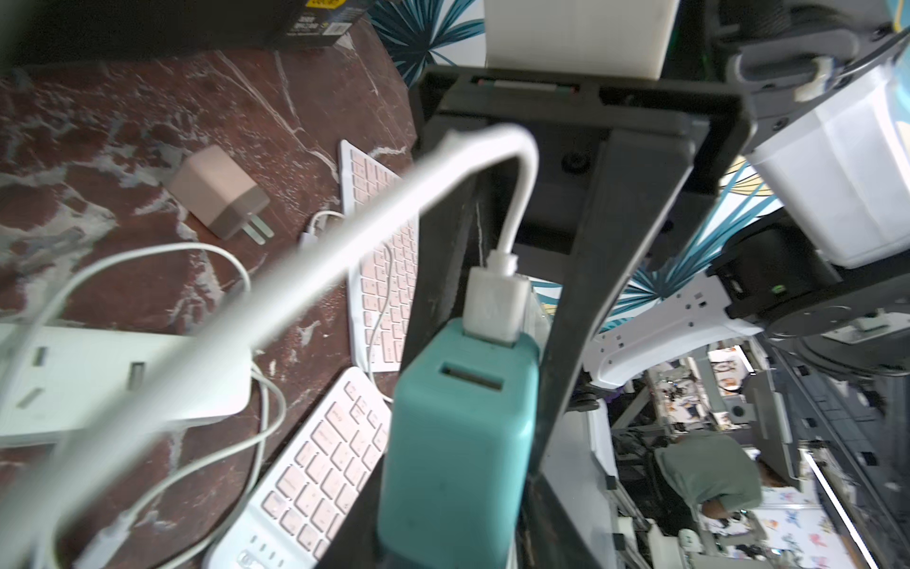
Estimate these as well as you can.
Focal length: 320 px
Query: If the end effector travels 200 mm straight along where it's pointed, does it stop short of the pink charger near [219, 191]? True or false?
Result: False.
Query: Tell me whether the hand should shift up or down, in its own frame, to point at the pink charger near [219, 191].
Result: Up.
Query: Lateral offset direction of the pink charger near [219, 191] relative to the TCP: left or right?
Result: Left.
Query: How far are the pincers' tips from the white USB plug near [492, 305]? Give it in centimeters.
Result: About 5.0 cm.
